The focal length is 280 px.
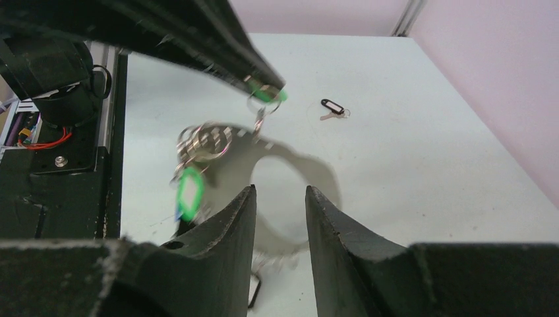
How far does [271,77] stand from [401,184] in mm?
380

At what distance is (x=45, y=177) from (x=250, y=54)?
14.31 inches

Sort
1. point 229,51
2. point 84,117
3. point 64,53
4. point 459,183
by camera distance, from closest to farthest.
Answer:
point 229,51 < point 64,53 < point 84,117 < point 459,183

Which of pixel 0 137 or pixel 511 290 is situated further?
pixel 0 137

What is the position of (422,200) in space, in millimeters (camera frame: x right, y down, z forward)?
(227, 66, 456)

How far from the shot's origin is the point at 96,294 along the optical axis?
3.1 centimetres

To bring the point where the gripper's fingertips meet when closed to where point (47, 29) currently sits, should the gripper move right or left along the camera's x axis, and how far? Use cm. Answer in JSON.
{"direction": "left", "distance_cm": 8.3}

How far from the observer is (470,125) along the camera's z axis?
591mm

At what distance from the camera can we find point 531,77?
525 millimetres

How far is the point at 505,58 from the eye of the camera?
562mm

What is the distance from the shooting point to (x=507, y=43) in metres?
0.56

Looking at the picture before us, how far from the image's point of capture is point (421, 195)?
0.46 meters

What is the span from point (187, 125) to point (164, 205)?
0.460 ft

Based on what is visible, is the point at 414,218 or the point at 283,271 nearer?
the point at 283,271

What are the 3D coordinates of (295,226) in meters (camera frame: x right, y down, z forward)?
(0.019, 0.091, 0.389)

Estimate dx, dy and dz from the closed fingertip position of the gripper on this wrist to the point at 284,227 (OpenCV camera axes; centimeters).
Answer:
(0.4, 7.5, 23.6)

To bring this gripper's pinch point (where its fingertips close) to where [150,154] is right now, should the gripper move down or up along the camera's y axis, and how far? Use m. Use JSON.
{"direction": "up", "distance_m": 0.024}

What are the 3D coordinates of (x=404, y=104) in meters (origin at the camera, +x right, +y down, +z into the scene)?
(0.257, -0.116, 0.592)

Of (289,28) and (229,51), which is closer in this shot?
(229,51)

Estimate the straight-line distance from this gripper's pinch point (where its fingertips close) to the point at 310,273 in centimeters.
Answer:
24.6

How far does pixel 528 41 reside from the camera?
0.52 meters

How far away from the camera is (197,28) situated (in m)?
0.12

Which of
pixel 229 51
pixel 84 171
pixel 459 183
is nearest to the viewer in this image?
pixel 229 51

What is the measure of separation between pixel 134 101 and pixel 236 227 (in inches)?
17.83

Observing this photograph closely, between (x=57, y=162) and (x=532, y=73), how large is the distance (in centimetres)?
79.2

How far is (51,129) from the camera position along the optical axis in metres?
0.39

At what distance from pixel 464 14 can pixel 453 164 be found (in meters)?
0.37
